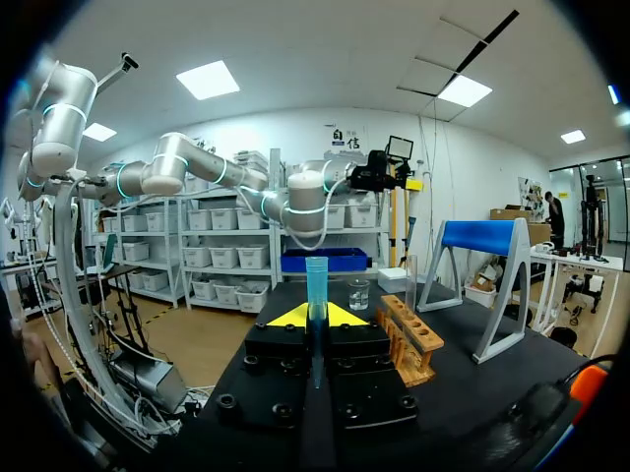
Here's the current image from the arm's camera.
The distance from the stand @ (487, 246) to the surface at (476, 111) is 319 cm.
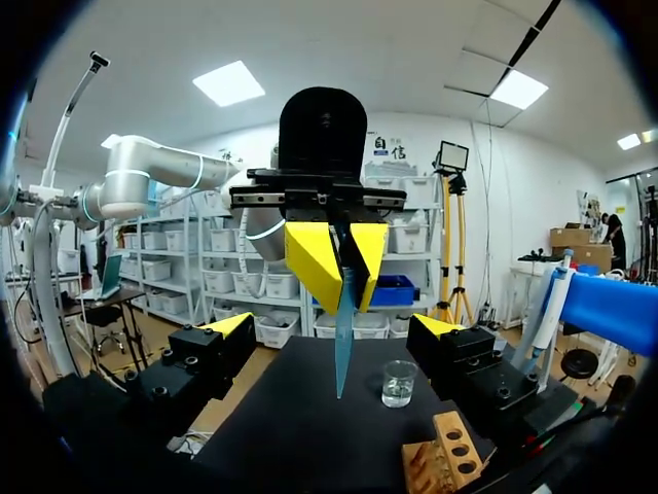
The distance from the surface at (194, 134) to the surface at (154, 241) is 164 cm.
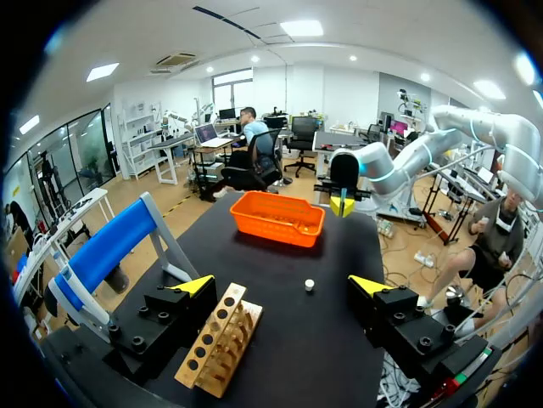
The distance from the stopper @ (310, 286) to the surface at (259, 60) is 528 cm.
